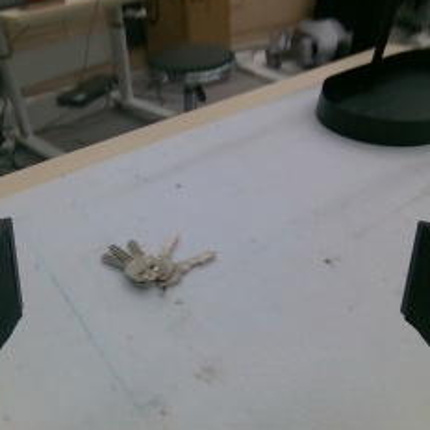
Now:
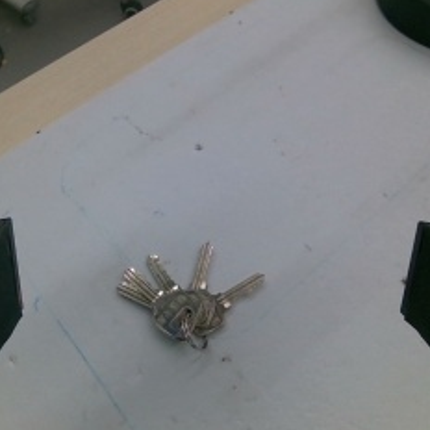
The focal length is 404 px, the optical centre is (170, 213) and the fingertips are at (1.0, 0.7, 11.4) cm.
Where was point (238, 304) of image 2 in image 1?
[194, 270]
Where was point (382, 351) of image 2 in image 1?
[306, 301]
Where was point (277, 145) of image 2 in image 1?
[236, 185]
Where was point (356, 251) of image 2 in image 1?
[290, 243]
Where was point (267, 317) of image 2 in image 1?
[216, 279]
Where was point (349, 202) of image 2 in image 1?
[287, 217]
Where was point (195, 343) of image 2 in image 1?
[155, 290]
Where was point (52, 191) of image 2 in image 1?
[66, 205]
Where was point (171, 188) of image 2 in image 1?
[154, 205]
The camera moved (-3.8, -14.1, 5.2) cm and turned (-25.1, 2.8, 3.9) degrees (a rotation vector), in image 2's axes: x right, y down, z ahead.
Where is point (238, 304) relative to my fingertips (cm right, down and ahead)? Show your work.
Same point in image 1: (194, 270)
Lens distortion: small
With the camera's turn undone = (194, 270) rotated by (25.1, -2.8, -3.9) degrees = (172, 88)
Parallax in y = 88 - 304 = -216 px
Pixels from centre = 88 - 213 = -125 px
Depth = (focal length * move down - pixels from centre * move ahead) / parallax = (404 * (-14.1) - (-125) * 5.2) / (-216) = (-5696.4 - (-650)) / (-216) = -5046.4 / (-216) = 23.4 cm
Right of the camera = (x - centre x) * depth / focal length = (238 - 170) * 23.4 / 404 = 3.9 cm
Down from the camera = (y - centre y) * depth / focal length = (304 - 213) * 23.4 / 404 = 5.3 cm
From the fingertips = (right, down, depth) - fingertips = (3.9, 5.3, 23.4) - (1.0, 0.7, 11.4) = (2.9, 4.6, 12.0) cm
Would closing now pinch that exact spot? no
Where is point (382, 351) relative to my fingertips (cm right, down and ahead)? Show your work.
Same point in image 1: (306, 301)
Lens distortion: small
With the camera's turn undone = (306, 301) rotated by (25.1, -2.8, -3.9) degrees = (284, 112)
Parallax in y = 112 - 351 = -239 px
Pixels from centre = 112 - 213 = -101 px
Depth = (focal length * move down - pixels from centre * move ahead) / parallax = (404 * (-14.1) - (-101) * 5.2) / (-239) = (-5696.4 - (-525.2)) / (-239) = -5171.2 / (-239) = 21.6 cm
Right of the camera = (x - centre x) * depth / focal length = (382 - 170) * 21.6 / 404 = 11.3 cm
Down from the camera = (y - centre y) * depth / focal length = (351 - 213) * 21.6 / 404 = 7.4 cm
From the fingertips = (right, down, depth) - fingertips = (11.3, 7.4, 21.6) - (1.0, 0.7, 11.4) = (10.3, 6.7, 10.2) cm
Would closing now pinch that exact spot? no
